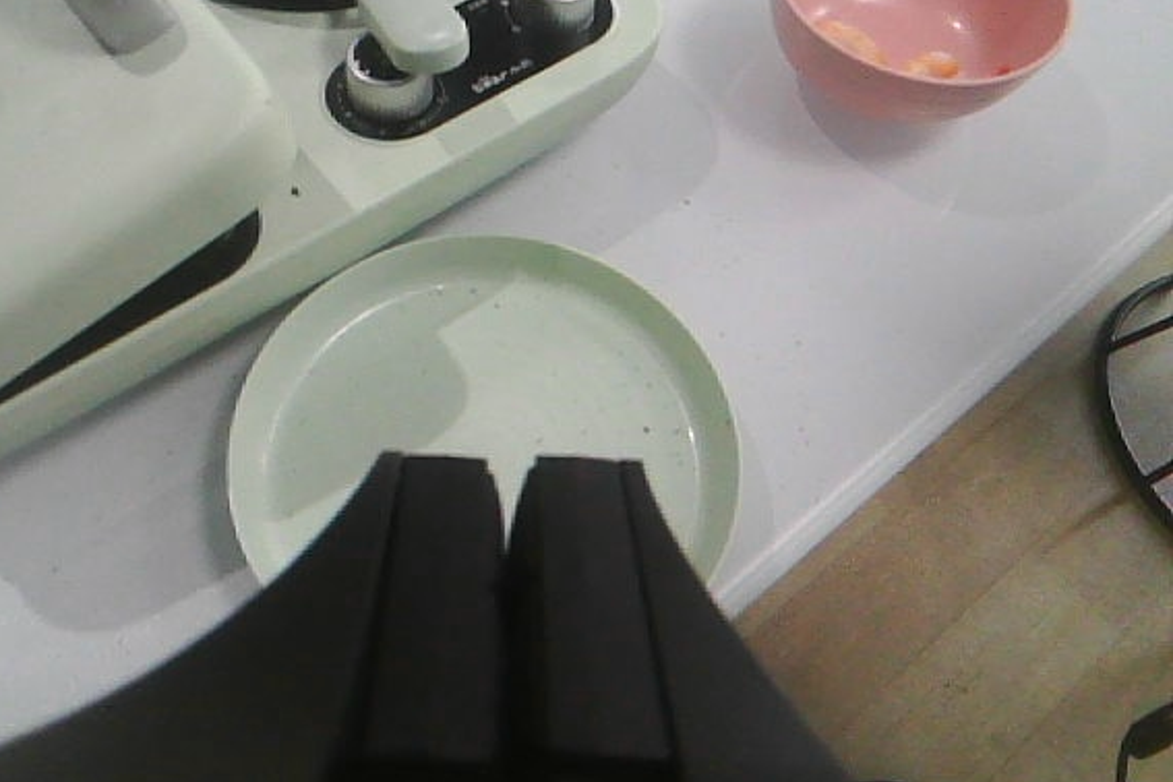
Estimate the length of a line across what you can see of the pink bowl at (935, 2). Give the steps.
Physical size ≈ 13.6 cm
Edge pixels: (772, 2), (1068, 2)
Size in the image = 1068 − 772 = 296 px
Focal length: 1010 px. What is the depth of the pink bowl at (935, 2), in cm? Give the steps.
Distance from the camera = focal length × physical size ÷ size in the image = 1010 × 13.6 ÷ 296 = 46.4 cm
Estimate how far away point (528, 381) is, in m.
0.398
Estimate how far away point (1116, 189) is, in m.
0.478
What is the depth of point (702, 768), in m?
0.068
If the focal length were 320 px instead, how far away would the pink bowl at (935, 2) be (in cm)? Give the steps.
Distance from the camera = focal length × physical size ÷ size in the image = 320 × 13.6 ÷ 296 = 14.7 cm
